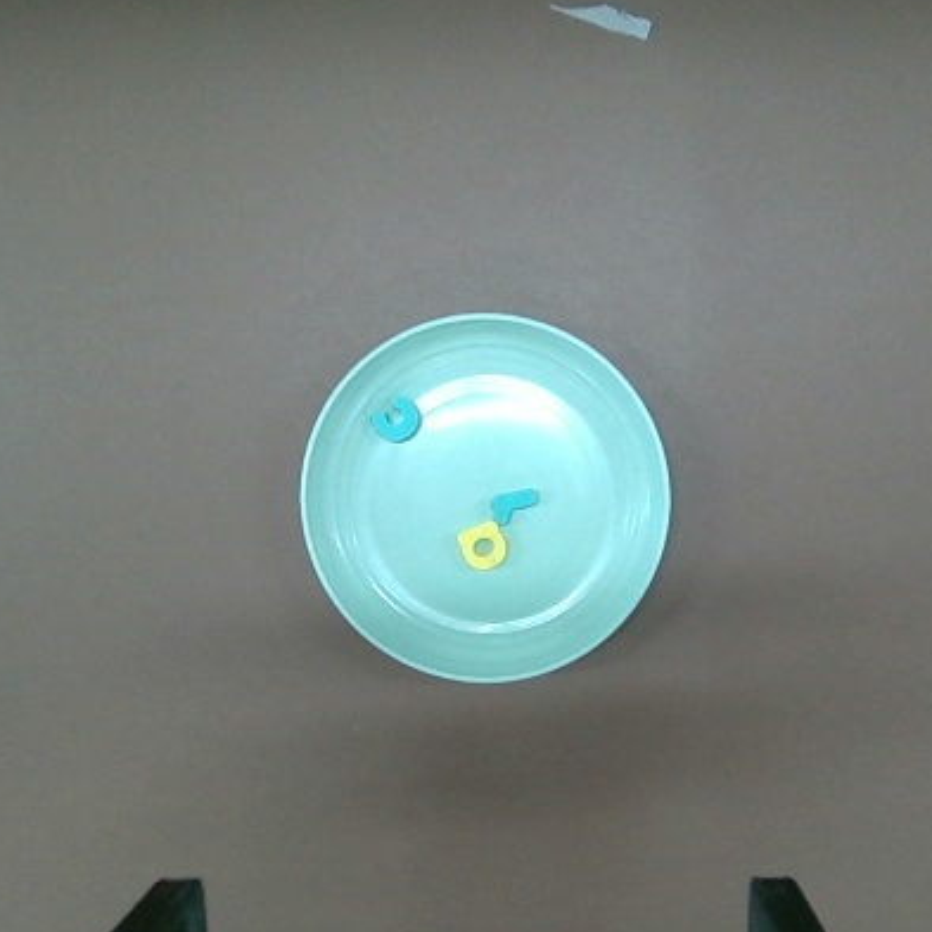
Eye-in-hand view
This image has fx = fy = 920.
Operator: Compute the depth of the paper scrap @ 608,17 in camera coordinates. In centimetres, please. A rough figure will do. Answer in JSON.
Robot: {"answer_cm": 48}
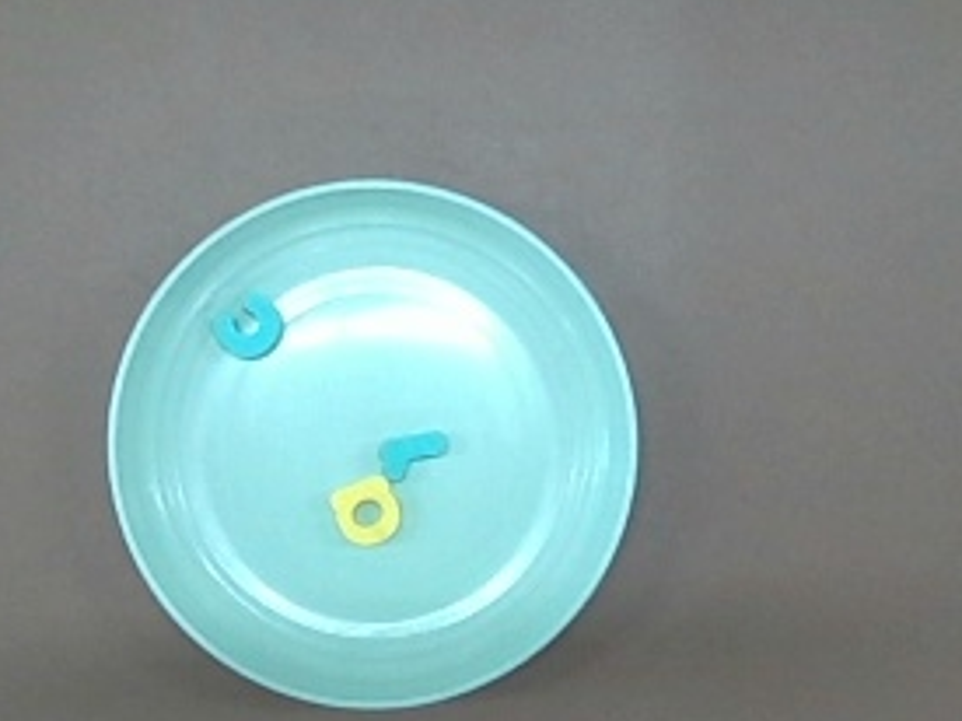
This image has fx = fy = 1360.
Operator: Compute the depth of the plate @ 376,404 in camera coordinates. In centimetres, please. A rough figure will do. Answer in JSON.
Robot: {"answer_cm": 53}
